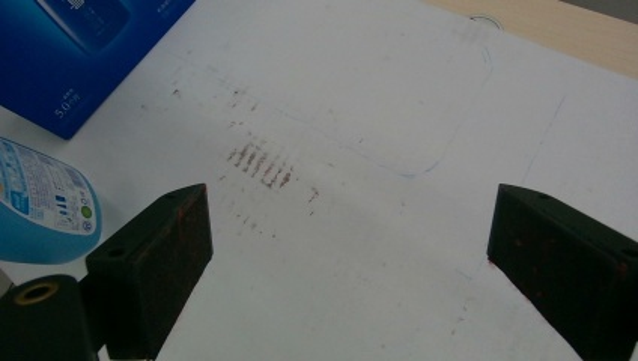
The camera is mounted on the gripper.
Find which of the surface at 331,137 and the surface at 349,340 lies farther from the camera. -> The surface at 331,137
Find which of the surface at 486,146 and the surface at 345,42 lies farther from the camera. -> The surface at 345,42
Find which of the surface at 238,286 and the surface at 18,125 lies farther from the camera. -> The surface at 18,125
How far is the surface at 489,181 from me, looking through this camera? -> Approx. 29 cm
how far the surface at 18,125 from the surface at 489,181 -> Approx. 51 cm
